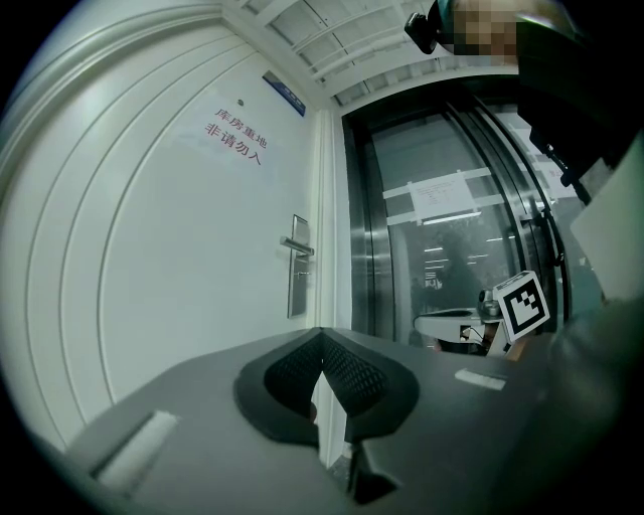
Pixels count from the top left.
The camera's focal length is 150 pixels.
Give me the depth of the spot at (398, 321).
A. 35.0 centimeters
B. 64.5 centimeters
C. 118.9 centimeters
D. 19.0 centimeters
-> B.
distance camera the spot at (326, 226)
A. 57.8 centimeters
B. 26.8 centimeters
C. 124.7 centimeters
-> A.
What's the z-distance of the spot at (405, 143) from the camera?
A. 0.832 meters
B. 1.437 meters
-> A.
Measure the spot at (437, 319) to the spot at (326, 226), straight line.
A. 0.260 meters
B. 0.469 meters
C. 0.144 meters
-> B.
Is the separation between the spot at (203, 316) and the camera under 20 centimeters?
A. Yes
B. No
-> B.
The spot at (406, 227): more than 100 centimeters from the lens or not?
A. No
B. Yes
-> A.
